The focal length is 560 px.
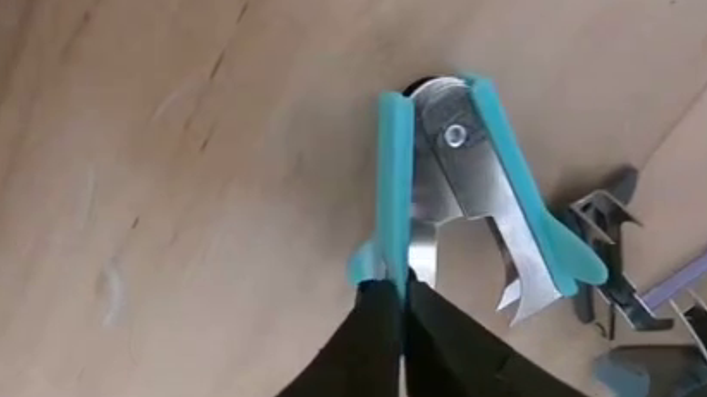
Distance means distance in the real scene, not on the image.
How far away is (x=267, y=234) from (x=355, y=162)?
0.076 ft

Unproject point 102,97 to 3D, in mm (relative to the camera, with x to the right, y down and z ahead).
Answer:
(-41, -16, 91)

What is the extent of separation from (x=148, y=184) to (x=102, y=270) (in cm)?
2.1

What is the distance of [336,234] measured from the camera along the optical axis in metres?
0.120

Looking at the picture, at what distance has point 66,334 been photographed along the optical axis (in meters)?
0.111

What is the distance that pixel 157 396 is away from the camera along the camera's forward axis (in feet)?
0.415

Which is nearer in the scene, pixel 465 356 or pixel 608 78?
pixel 465 356

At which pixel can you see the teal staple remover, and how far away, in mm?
[473, 195], 106 mm

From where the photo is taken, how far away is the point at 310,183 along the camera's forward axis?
11.2 centimetres

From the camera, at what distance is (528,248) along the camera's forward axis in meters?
0.109

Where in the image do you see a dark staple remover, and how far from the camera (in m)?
(608, 224), 0.132 m

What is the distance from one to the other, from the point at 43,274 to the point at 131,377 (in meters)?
0.033

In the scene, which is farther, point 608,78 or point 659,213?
point 659,213

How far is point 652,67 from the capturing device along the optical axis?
0.125 m

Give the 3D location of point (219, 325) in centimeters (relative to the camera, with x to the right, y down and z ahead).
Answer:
(-3.0, 2.8, 12.2)

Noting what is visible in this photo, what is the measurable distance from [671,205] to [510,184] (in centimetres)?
7.4

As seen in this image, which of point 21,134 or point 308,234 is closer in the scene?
point 21,134

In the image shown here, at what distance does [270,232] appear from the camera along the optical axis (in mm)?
114

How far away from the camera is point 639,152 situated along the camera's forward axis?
13.8cm
